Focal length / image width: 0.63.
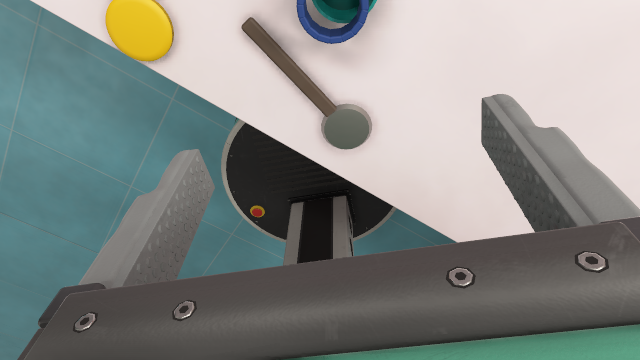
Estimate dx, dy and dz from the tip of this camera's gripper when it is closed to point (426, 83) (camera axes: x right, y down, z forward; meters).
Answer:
(0.118, -0.099, 0.317)

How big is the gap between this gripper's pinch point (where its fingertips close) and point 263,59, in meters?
0.339

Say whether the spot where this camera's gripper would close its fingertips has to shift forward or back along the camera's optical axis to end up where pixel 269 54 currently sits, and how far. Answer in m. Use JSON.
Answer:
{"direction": "forward", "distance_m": 0.295}

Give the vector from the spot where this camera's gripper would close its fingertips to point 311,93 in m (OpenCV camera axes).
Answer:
(-0.017, -0.088, 0.320)

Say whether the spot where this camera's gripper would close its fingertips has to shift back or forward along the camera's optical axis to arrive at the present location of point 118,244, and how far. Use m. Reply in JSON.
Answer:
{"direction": "back", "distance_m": 0.043}

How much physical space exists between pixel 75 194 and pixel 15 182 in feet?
0.761

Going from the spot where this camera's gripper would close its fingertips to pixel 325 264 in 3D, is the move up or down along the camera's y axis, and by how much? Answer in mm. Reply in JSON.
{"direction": "down", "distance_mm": 30}

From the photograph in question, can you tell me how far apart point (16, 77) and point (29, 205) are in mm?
581

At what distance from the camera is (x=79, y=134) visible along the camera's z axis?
1510 millimetres

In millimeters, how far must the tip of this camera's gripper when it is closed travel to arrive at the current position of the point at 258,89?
350

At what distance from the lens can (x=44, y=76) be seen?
138.8 centimetres

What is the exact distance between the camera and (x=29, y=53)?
4.411 ft

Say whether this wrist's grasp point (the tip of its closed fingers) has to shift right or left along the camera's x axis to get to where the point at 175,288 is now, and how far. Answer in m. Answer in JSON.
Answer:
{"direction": "left", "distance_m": 0.036}

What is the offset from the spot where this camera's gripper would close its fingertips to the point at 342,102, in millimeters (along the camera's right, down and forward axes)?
(20, -80, 333)

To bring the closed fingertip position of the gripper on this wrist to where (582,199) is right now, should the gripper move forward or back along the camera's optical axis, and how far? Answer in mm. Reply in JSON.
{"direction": "back", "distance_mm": 68}

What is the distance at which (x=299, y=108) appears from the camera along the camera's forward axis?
1.652ft

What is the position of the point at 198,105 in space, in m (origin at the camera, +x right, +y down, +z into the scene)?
(-0.423, -0.259, 1.430)

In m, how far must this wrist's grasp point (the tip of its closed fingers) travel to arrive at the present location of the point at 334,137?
0.352

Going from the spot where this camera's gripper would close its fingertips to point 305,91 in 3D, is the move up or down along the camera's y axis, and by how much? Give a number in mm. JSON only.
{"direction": "up", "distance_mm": 90}

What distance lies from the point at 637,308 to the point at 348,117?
449 millimetres
